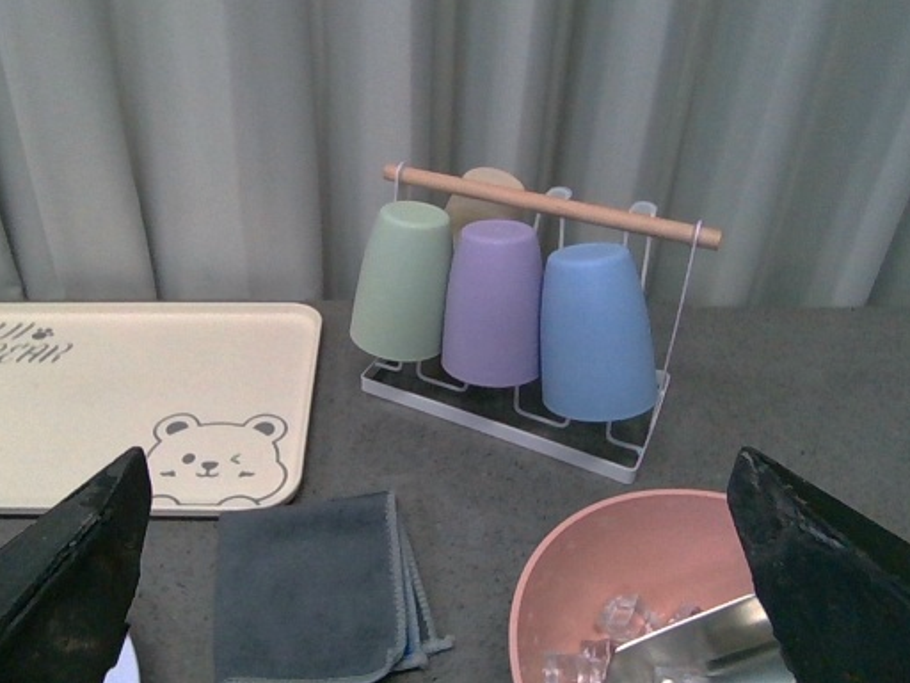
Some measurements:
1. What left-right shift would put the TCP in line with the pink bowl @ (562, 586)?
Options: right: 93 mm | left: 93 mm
right: 93 mm
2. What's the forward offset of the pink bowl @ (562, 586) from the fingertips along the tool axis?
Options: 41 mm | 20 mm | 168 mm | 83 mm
168 mm
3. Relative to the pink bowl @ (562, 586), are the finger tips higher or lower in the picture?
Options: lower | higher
higher
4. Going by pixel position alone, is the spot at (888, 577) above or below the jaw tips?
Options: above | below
below
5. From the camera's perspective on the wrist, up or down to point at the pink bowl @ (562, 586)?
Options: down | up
down
